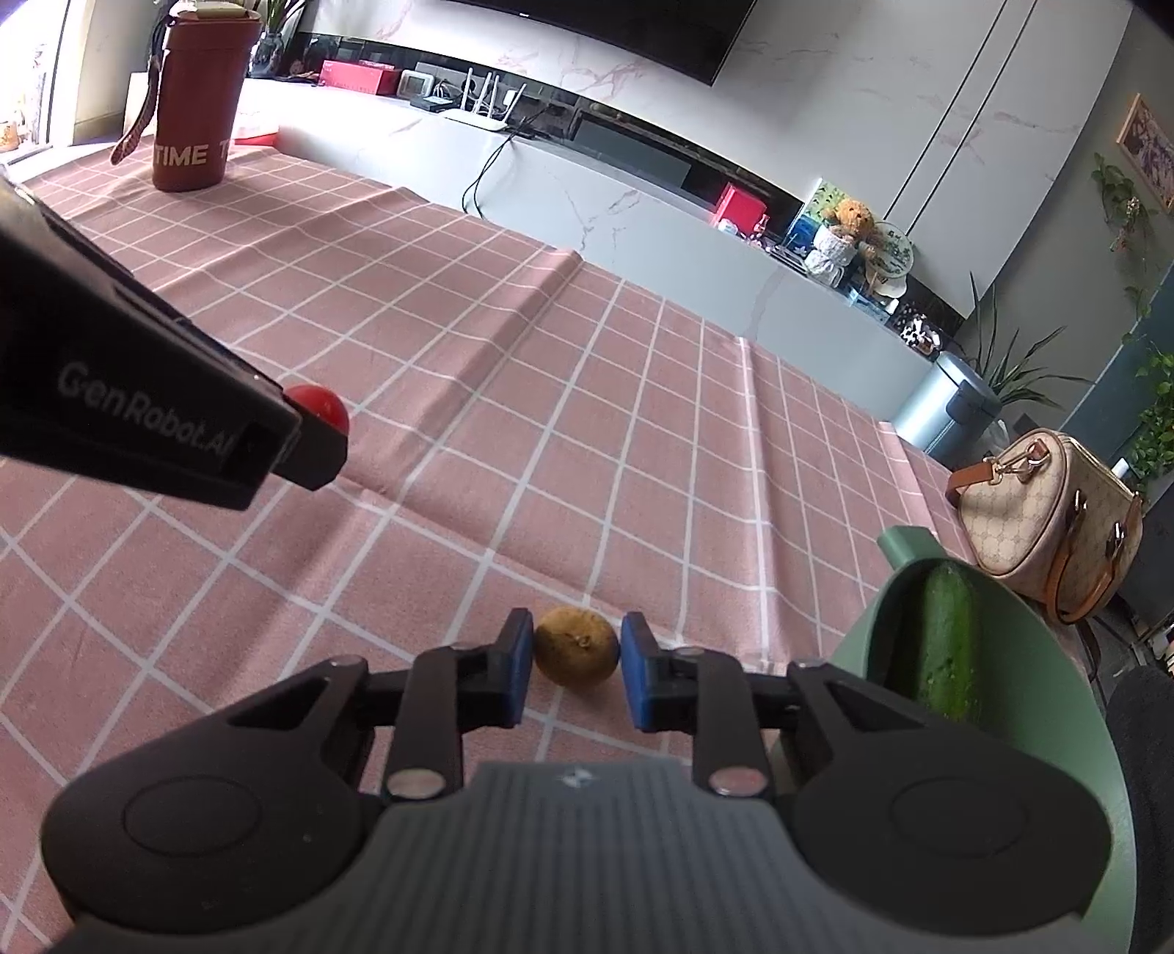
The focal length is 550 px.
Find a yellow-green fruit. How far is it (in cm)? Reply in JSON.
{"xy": [577, 647], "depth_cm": 14.2}
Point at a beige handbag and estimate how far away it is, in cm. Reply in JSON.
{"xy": [1049, 521], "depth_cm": 30.0}
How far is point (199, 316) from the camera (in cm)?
21.6
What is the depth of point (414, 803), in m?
0.051
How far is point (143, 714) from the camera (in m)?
0.105
